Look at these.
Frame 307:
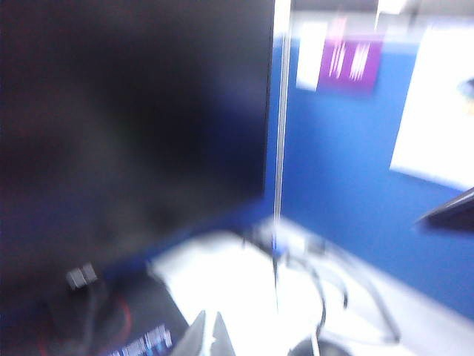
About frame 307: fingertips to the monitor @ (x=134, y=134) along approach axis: 295 mm.
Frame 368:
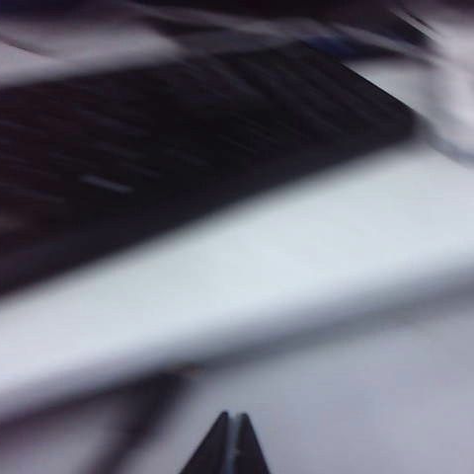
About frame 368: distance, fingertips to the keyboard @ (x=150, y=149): 172 mm.
